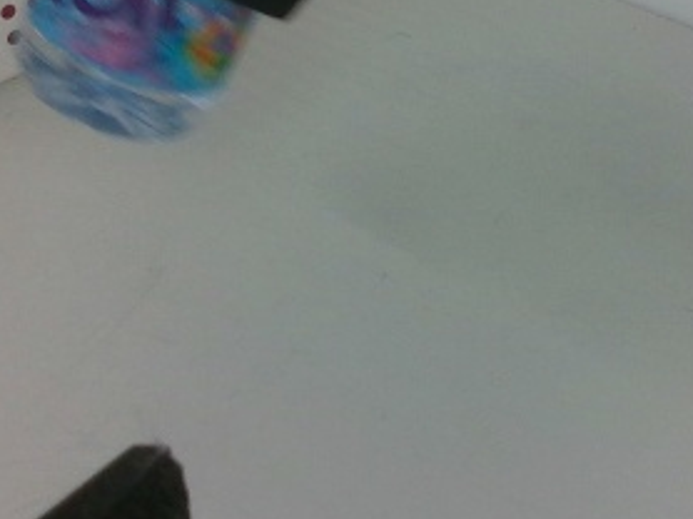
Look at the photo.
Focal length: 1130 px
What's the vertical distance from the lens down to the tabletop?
It's 36.5cm up.
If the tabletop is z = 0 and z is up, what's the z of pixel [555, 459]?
It's 0.0cm up.
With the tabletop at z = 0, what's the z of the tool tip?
I'd estimate 26.3cm.
